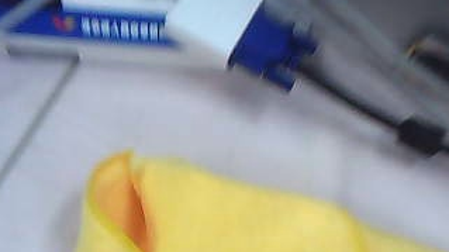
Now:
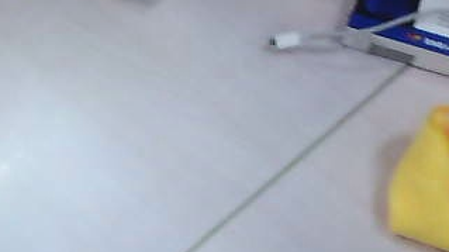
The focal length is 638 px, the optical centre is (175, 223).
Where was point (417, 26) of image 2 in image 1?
[67, 1]
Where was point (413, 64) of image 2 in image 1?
[82, 59]
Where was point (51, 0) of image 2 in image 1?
out of view
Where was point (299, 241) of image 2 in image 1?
out of view
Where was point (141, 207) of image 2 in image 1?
out of view
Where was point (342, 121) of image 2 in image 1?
out of view
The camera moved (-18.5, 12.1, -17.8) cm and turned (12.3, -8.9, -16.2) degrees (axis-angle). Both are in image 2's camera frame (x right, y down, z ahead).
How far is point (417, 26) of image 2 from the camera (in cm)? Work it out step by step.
Same point in image 1: (67, 1)
Lens distortion: small
Without the rotation = (67, 1) rotated by (-12.3, 8.9, 16.2) degrees = (213, 139)
Shift in x = 213 − 417 = -204 px
Pixels from centre = 213 − 175 = 38 px
Depth = (focal length × move right − pixels from centre × move ahead) / shift = (638 × (-18.5) − 38 × (-17.8)) / (-204) = (-11803 − (-676.4)) / (-204) = -11126.6 / (-204) = 54.5 cm
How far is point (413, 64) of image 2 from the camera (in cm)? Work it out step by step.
Same point in image 1: (82, 59)
Lens distortion: small
Without the rotation = (82, 59) rotated by (-12.3, 8.9, 16.2) degrees = (211, 194)
Shift in x = 211 − 413 = -202 px
Pixels from centre = 211 − 175 = 36 px
Depth = (focal length × move right − pixels from centre × move ahead) / shift = (638 × (-18.5) − 36 × (-17.8)) / (-202) = (-11803 − (-640.8)) / (-202) = -11162.2 / (-202) = 55.3 cm
